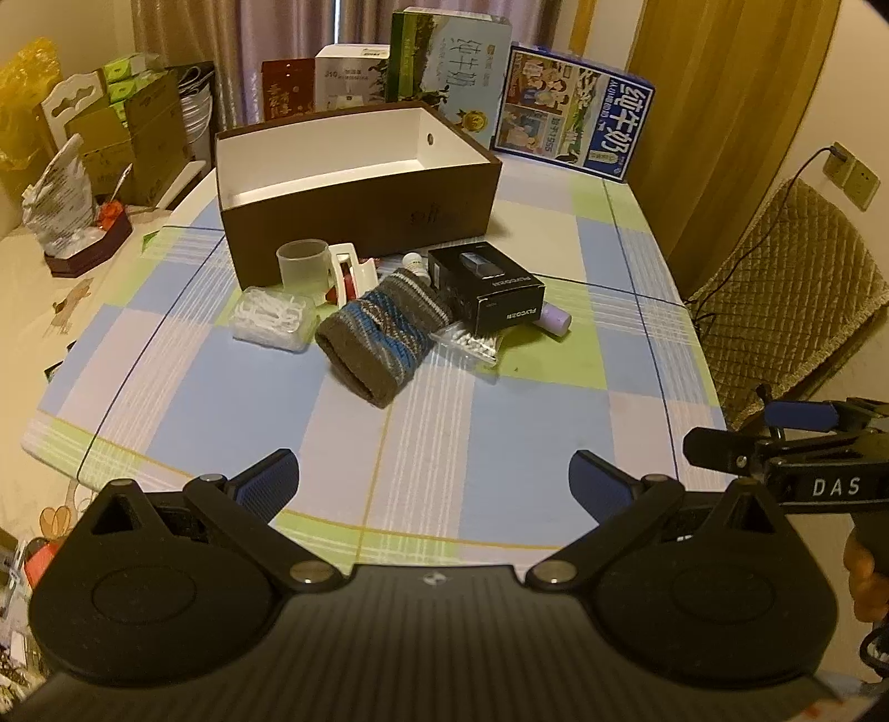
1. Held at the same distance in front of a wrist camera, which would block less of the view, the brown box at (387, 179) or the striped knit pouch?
the striped knit pouch
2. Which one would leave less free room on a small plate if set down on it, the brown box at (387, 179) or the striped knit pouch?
the brown box
